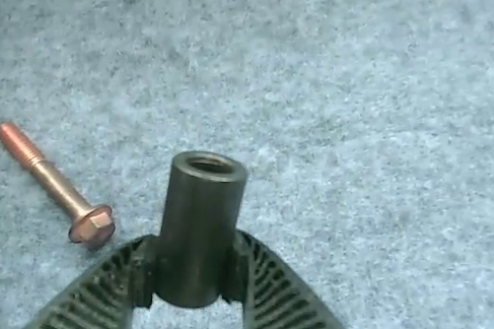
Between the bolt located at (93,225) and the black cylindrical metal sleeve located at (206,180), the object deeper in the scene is the bolt.
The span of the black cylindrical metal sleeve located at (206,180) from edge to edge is 18 mm.
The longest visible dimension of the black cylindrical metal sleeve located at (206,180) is 40 mm.
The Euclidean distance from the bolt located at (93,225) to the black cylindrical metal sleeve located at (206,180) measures 96 mm.
